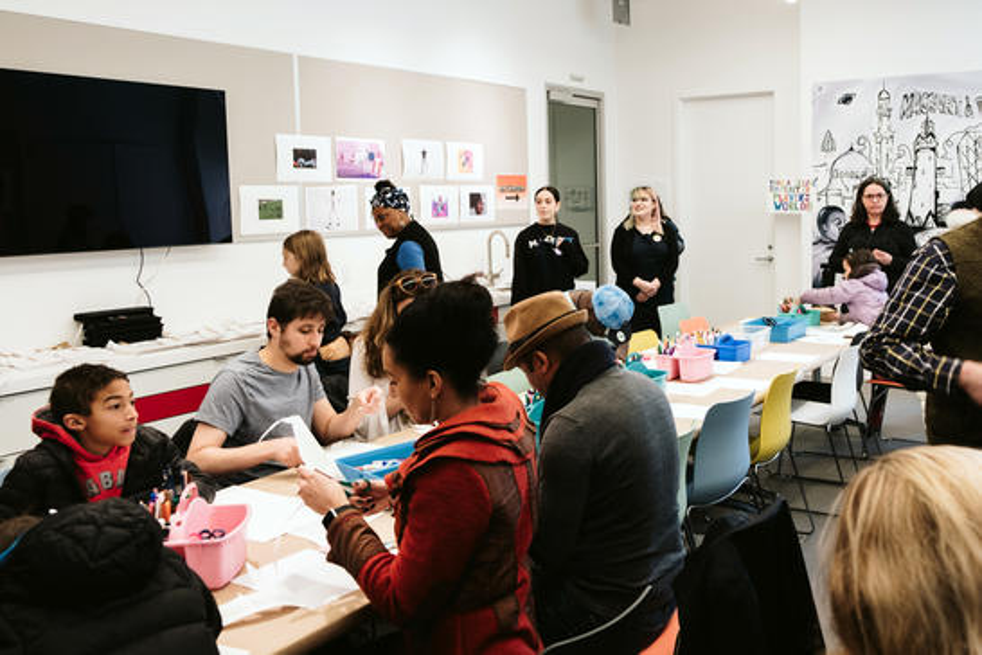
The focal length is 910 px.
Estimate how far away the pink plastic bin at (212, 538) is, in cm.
206.8
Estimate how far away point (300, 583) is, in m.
2.09
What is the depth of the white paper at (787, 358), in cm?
479.9
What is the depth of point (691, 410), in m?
3.67
